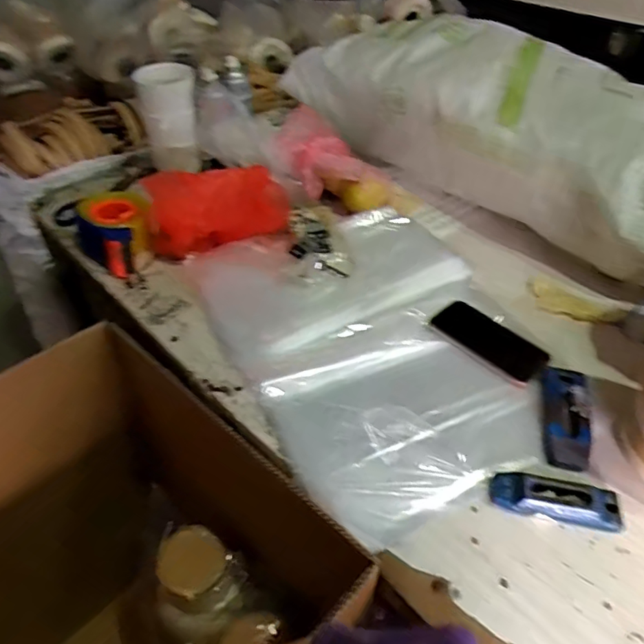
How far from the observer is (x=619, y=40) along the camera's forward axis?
1642mm

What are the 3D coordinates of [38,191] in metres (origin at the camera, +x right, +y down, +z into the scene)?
(-0.579, -0.266, 1.090)

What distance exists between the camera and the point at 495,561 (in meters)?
0.543

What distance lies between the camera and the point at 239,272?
795 mm

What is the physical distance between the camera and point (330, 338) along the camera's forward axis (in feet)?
2.549

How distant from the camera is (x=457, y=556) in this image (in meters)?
0.549

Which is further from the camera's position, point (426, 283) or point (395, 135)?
point (395, 135)

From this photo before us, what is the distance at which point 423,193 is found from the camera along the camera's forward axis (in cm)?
107.3

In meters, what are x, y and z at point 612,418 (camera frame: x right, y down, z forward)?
(0.355, 0.118, 0.652)

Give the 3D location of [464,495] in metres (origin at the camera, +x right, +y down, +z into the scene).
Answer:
(0.160, 0.194, 0.596)

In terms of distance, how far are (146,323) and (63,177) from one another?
1.345 feet

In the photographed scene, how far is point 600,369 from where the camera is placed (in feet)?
2.384

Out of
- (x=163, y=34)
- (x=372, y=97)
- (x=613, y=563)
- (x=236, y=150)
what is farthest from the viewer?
(x=163, y=34)

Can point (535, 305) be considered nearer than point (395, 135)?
Yes

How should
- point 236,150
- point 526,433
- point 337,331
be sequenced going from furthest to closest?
point 236,150 → point 337,331 → point 526,433

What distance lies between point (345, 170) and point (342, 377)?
0.414 meters

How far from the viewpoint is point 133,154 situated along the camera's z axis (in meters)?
1.118

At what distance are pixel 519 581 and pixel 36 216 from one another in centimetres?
91.9

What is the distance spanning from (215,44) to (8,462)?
1.154m

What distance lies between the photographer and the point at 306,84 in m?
1.115

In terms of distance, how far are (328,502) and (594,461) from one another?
0.315 m

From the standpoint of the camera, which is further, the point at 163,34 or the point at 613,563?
the point at 163,34

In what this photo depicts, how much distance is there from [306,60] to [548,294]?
0.665 metres
